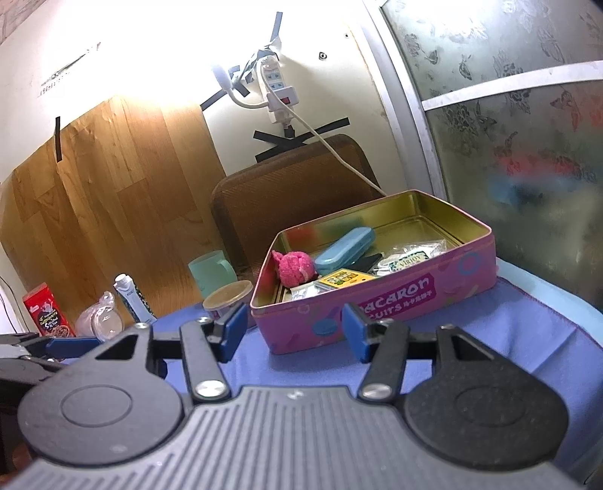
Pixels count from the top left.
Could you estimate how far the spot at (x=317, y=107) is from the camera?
0.585 m.
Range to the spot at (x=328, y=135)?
0.599 m.
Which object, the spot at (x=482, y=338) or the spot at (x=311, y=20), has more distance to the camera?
The spot at (x=311, y=20).
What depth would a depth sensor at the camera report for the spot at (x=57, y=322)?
0.488 m.
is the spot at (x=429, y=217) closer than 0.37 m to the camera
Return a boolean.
False
